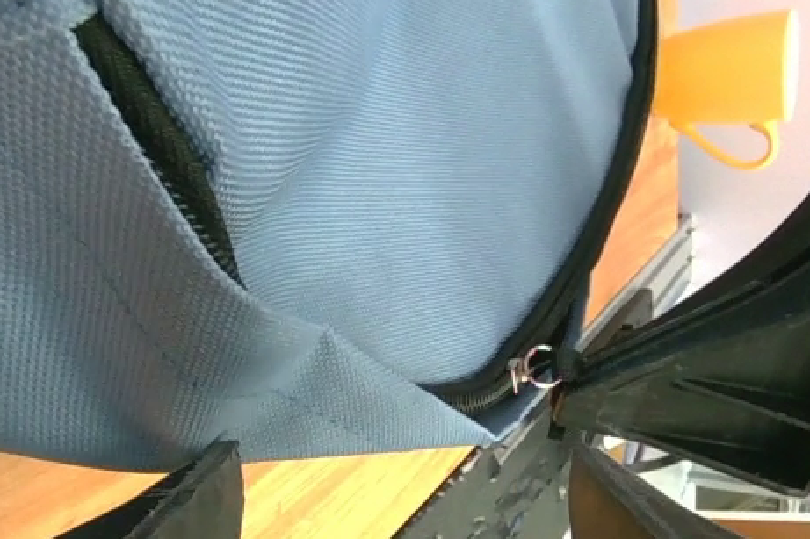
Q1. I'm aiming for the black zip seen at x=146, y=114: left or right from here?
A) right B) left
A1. B) left

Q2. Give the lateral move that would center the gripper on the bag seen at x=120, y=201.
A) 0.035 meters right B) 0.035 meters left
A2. B) 0.035 meters left

